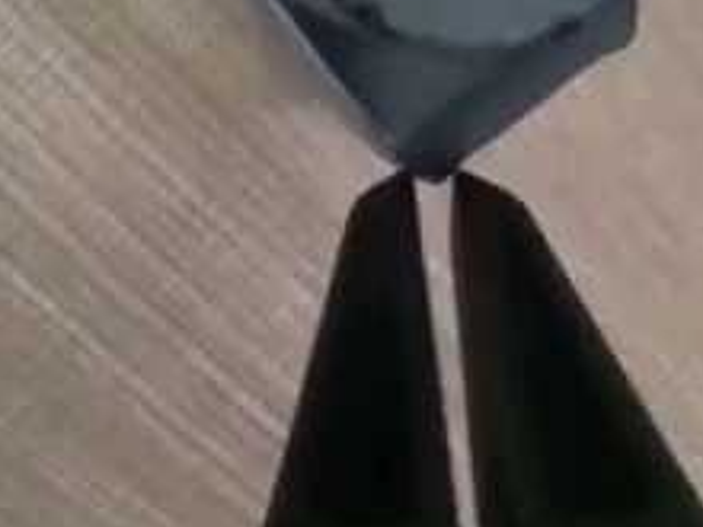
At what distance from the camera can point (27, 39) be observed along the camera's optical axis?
0.654 feet

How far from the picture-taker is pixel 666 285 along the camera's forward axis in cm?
23.9

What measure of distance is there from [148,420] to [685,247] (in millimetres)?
125

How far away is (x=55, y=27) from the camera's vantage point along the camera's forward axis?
200mm

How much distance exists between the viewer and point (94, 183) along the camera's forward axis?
0.21 metres

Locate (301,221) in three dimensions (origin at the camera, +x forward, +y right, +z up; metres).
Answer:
(0.220, -0.010, 0.009)

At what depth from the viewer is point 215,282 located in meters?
0.22

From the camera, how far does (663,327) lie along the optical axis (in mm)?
242

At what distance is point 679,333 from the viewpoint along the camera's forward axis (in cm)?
24.4

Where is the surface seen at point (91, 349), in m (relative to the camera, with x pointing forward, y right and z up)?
(0.219, -0.054, -0.018)

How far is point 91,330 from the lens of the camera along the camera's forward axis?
0.22m

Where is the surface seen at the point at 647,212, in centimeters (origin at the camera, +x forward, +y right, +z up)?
(23.2, 6.5, 1.1)

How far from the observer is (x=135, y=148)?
0.686 feet
